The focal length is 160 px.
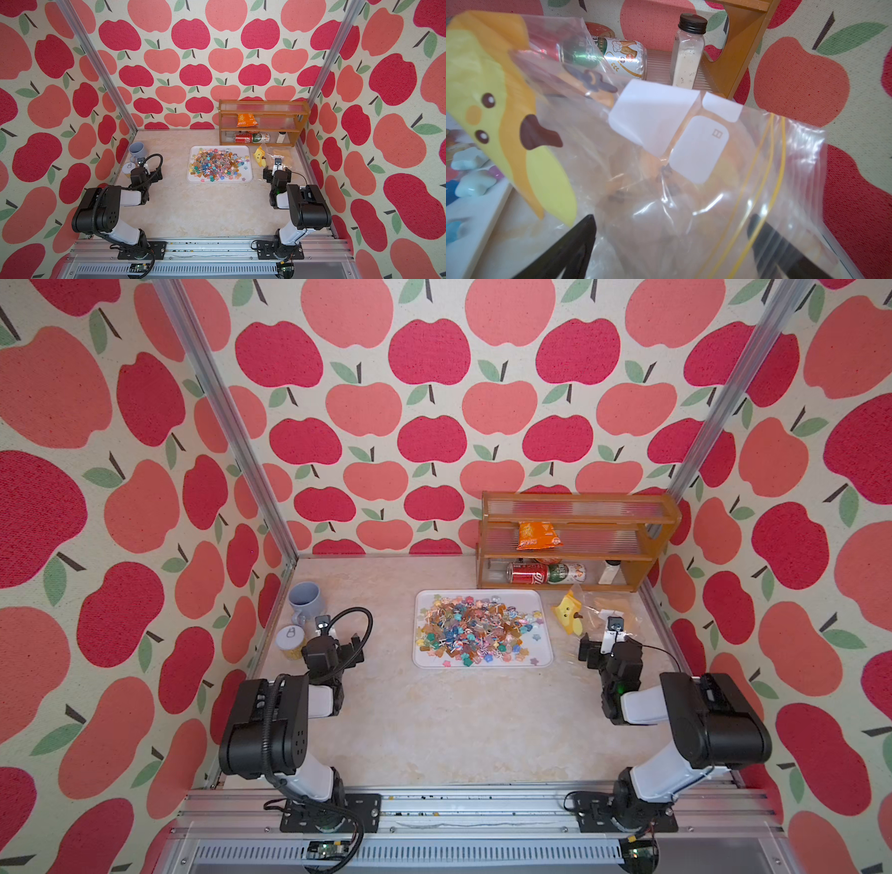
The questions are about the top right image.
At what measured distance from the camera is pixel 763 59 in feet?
1.175

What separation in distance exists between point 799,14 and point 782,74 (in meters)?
0.094

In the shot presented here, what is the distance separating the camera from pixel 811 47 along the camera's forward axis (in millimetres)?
261

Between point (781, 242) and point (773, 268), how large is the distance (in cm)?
1.8

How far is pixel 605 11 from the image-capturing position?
0.354m

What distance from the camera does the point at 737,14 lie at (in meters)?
0.271

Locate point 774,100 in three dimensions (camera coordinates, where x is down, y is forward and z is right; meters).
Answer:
(-0.067, 0.329, 0.221)

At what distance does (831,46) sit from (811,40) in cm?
3.4

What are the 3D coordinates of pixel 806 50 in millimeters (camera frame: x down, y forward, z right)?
(-137, 270, 236)

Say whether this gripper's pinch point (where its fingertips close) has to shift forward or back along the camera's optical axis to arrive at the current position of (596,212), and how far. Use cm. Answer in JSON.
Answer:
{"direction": "forward", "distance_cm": 2.7}

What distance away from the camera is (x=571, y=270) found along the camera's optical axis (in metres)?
0.079

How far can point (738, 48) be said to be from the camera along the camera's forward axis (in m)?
0.271

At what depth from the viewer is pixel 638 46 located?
24.2 centimetres

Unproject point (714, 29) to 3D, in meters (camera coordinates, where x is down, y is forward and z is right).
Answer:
(-0.266, 0.422, 0.119)

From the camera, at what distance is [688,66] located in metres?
0.263

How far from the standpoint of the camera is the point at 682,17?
0.225 metres

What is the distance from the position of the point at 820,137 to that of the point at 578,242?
0.335 metres

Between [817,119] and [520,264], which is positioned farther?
[817,119]

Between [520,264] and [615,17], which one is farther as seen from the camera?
[615,17]

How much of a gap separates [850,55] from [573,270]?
14.58 inches

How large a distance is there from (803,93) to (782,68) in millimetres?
68

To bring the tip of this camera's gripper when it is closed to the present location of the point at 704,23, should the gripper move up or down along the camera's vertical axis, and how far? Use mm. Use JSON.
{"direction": "up", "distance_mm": 200}

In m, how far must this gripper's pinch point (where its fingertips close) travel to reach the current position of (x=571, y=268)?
0.054

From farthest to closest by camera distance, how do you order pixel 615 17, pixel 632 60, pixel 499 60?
pixel 615 17 → pixel 632 60 → pixel 499 60

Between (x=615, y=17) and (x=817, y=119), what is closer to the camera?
(x=817, y=119)

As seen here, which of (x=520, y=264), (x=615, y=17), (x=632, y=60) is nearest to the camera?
(x=520, y=264)

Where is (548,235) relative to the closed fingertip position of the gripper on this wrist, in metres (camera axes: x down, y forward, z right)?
(0.030, 0.039, -0.105)
